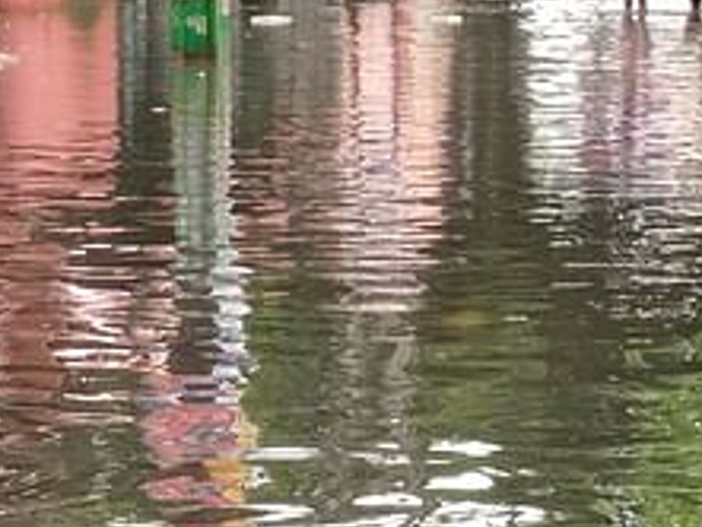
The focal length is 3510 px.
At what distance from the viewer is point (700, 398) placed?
437 inches

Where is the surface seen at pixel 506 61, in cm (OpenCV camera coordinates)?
(139, -181, 3140)

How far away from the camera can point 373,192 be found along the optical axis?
18.1 metres

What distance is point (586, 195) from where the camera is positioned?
18041 millimetres

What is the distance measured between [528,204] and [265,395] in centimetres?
651

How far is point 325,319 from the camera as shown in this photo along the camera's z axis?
13.0 m

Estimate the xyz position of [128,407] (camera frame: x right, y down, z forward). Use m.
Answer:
(-0.68, 0.44, 10.84)

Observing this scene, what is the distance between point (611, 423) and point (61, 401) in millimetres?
1724

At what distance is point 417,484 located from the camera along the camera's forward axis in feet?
31.2

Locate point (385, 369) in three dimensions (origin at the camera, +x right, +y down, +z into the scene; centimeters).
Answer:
(12, 35, 1167)

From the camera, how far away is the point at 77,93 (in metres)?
26.2

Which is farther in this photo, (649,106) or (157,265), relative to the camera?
(649,106)

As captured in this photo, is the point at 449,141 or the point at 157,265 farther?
the point at 449,141

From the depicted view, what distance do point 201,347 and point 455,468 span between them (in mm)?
2569

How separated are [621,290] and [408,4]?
1299 inches

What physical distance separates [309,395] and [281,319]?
1.87m

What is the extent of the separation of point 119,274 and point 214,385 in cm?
307

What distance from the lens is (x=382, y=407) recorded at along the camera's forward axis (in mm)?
10847

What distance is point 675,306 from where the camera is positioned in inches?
529

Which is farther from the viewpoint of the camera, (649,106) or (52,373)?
(649,106)

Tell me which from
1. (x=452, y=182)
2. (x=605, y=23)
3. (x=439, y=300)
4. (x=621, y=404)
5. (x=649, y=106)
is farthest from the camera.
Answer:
(x=605, y=23)

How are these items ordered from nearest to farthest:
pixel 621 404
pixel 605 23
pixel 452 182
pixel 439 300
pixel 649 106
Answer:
pixel 621 404 < pixel 439 300 < pixel 452 182 < pixel 649 106 < pixel 605 23

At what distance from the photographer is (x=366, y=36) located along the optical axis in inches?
1436
